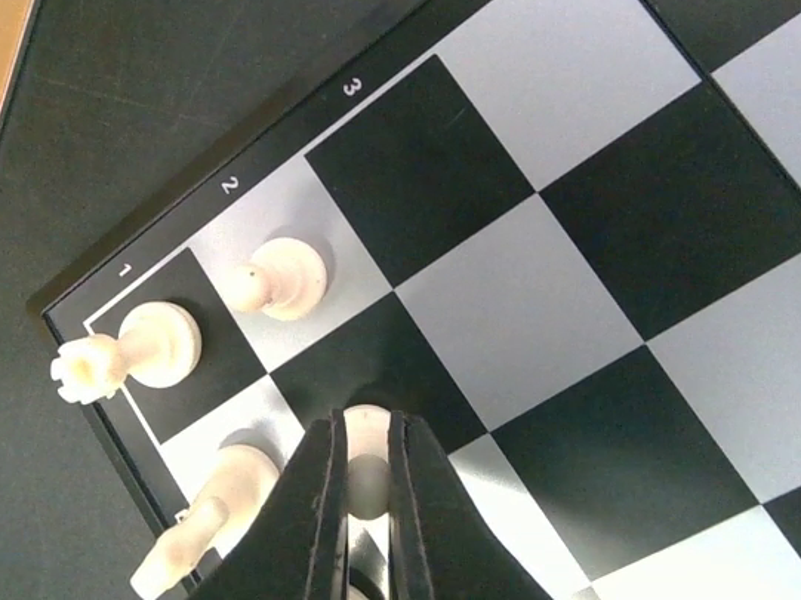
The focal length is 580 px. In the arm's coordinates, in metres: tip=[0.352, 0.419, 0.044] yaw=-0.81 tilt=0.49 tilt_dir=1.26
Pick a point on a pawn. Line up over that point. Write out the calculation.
Pawn: at (282, 282)
Going straight down, the gripper lands at: (366, 448)
Gap right in the picture ≈ -0.016 m
Gap up in the picture ≈ 0.026 m
Picture right, in the arm's axes = (cos(yaw), sin(yaw)) = (cos(-0.81), sin(-0.81)) = (0.689, -0.724)
Picture up, in the arm's axes = (-sin(yaw), cos(yaw)) = (0.724, 0.689)
Move = gap right · picture right + gap up · picture up = -0.016 · (0.689, -0.724) + 0.026 · (0.724, 0.689) = (0.008, 0.029) m
Goal = tip + move = (0.352, 0.419) + (0.008, 0.029) = (0.360, 0.448) m
Length of the move = √(0.008² + 0.029²) = 0.030 m
Already lined up (within 0.02 m)? 0.030 ≥ 0.02, so no
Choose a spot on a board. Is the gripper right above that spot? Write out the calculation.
Board: at (554, 184)
Going straight down, the gripper lands at: (366, 448)
Gap right in the picture ≈ 0.030 m
Gap up in the picture ≈ 0.043 m
Picture right, in the arm's axes = (cos(yaw), sin(yaw)) = (cos(-0.81), sin(-0.81)) = (0.689, -0.724)
Picture up, in the arm's axes = (-sin(yaw), cos(yaw)) = (0.724, 0.689)
Move = gap right · picture right + gap up · picture up = 0.030 · (0.689, -0.724) + 0.043 · (0.724, 0.689) = (0.052, 0.008) m
Goal = tip + move = (0.352, 0.419) + (0.052, 0.008) = (0.404, 0.427) m
Length of the move = √(0.052² + 0.008²) = 0.053 m
Lined up (within 0.02 m)? 0.053 ≥ 0.02, so no
